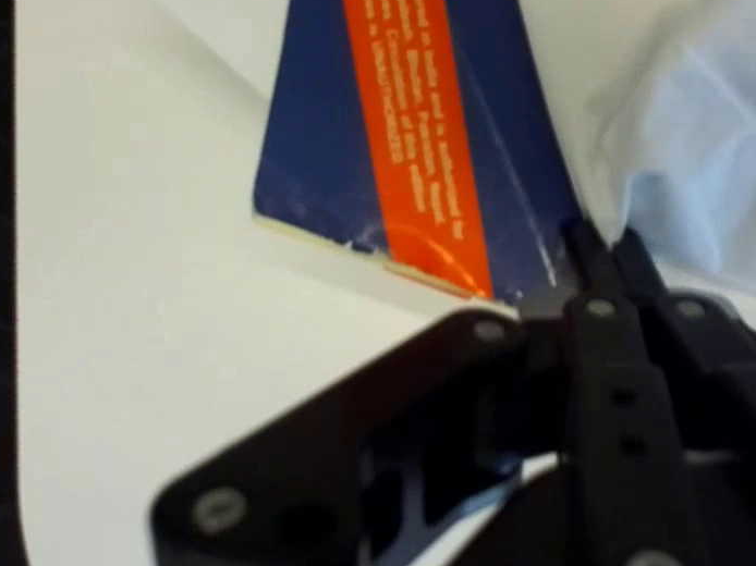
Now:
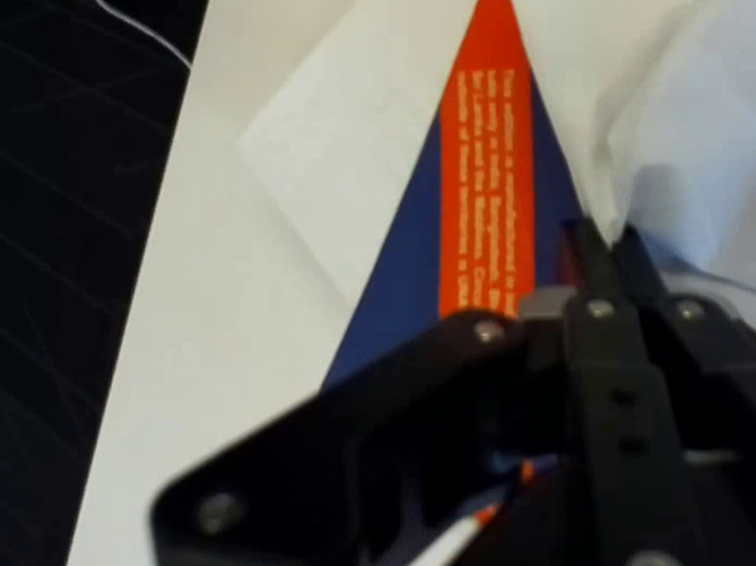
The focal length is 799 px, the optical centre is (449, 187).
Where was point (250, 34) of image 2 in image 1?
out of view
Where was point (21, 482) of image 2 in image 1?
out of view
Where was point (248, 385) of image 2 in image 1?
[167, 218]
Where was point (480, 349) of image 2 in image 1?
on the gripper
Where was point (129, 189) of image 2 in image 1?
out of view
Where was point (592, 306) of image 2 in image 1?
on the gripper
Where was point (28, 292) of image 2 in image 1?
out of view
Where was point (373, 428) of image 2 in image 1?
on the gripper
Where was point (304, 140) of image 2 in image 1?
out of view
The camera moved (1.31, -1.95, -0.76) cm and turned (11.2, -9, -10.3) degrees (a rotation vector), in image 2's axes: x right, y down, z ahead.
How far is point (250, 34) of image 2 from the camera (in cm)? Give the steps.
Match in image 1: out of view, so can't triangulate
Estimated depth ≈ 27.6 cm
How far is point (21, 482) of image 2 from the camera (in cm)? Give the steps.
Match in image 1: out of view, so can't triangulate
Estimated depth ≈ 187.6 cm
